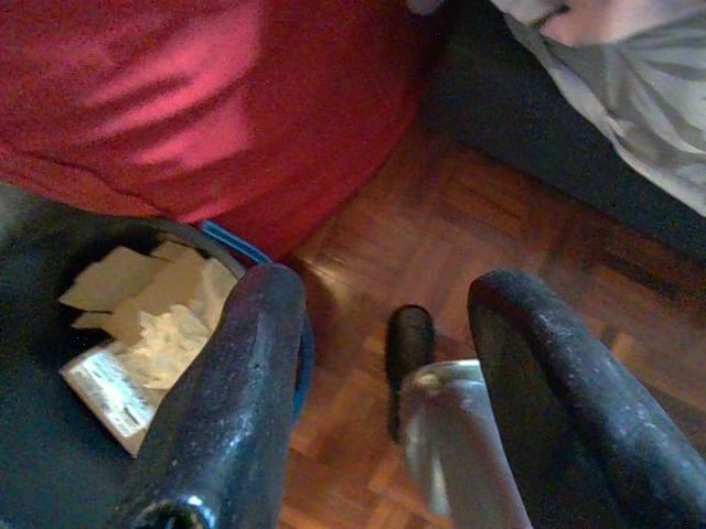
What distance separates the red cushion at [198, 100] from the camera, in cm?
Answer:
25.5 centimetres
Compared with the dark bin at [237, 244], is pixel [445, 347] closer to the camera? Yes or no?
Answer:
no
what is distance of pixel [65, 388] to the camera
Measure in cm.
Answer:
47.9 centimetres
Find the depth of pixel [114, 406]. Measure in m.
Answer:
0.481 metres
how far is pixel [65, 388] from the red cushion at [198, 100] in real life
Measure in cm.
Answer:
39.0 centimetres
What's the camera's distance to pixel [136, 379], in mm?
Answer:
494 millimetres
